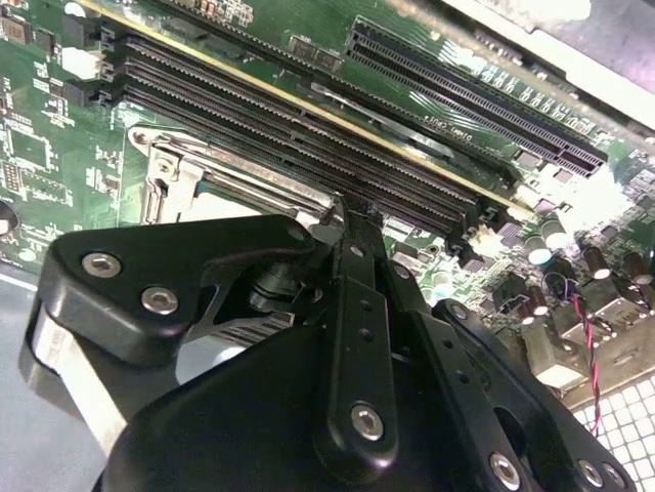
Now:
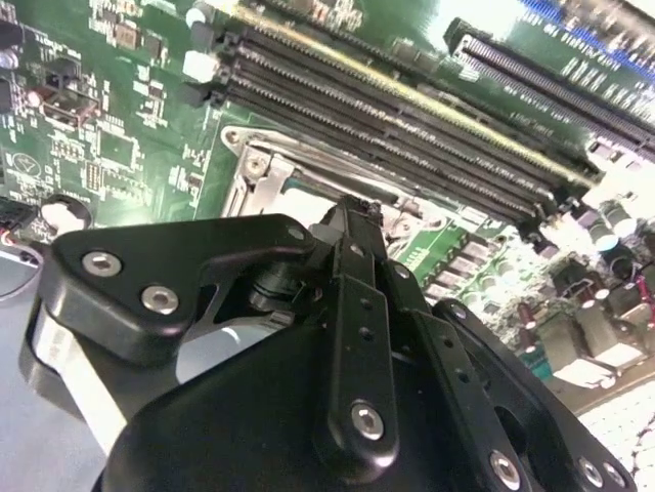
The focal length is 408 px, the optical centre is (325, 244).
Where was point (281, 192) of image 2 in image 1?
[195, 196]
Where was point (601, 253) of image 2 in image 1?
[537, 267]
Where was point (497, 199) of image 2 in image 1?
[423, 207]
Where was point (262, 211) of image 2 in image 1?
[181, 215]
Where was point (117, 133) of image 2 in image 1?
[26, 132]
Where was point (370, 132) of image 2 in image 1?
[277, 135]
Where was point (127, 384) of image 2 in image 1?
on the gripper
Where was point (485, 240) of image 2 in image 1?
[416, 250]
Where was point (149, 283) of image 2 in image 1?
on the gripper
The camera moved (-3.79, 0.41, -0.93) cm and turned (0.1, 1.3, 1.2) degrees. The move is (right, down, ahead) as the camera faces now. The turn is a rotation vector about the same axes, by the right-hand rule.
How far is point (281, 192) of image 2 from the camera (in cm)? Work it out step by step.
Same point in image 1: (195, 196)
Lens distortion: small
With the camera's turn undone = (195, 196) rotated by (-0.1, -1.3, -1.2) degrees = (184, 199)
Disparity in x = 184 - 281 = -97 px
Pixels from centre = 184 - 325 = -141 px
Depth = (focal length * move right - pixels from centre * move ahead) / disparity = (408 * (-3.79) - (-141) * (-0.93)) / (-97) = (-1546.32 - 131.13) / (-97) = -1677.45 / (-97) = 17.3 cm
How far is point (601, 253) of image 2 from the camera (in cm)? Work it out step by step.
Same point in image 1: (537, 267)
Lens distortion: small
With the camera's turn undone = (537, 267) rotated by (-0.1, -1.3, -1.2) degrees = (526, 263)
Disparity in x = 526 - 601 = -75 px
Pixels from centre = 526 - 325 = 201 px
Depth = (focal length * move right - pixels from centre * move ahead) / disparity = (408 * (-3.79) - 201 * (-0.93)) / (-75) = (-1546.32 - (-186.93)) / (-75) = -1359.39 / (-75) = 18.1 cm
